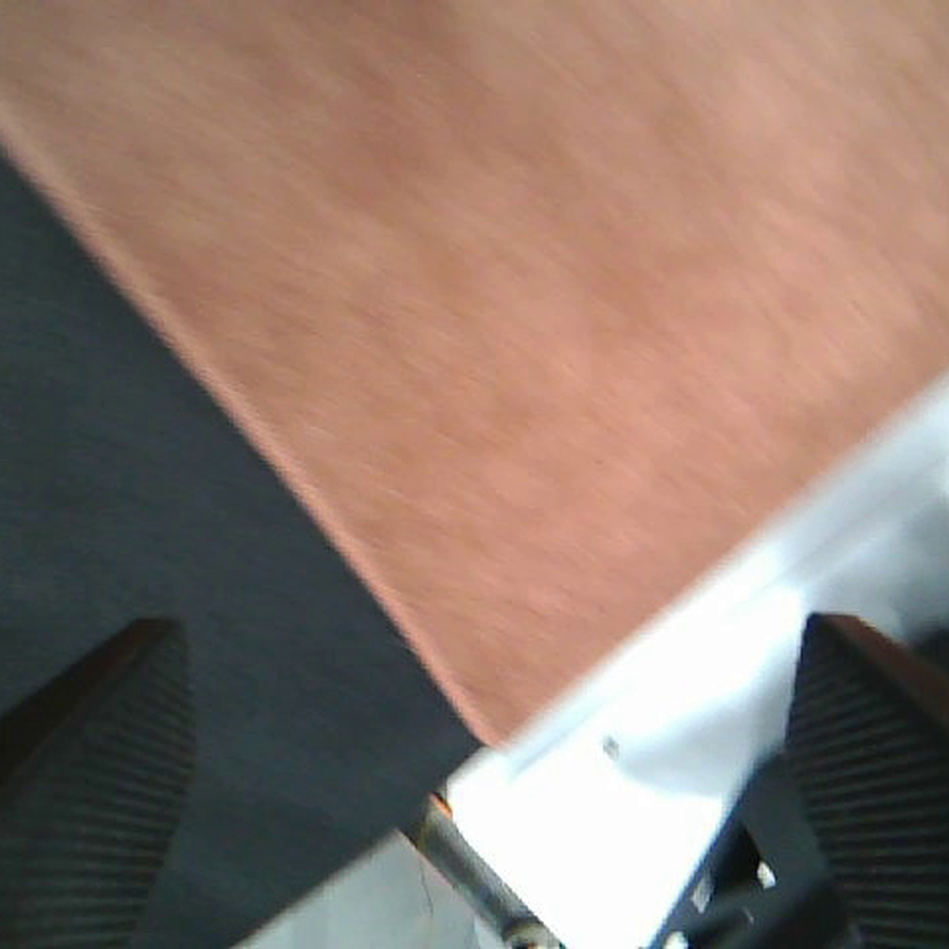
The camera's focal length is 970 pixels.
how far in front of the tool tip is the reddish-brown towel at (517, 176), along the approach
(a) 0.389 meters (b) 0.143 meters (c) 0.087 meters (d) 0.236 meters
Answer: (b)
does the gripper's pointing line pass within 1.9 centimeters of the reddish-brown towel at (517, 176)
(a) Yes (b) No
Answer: (b)
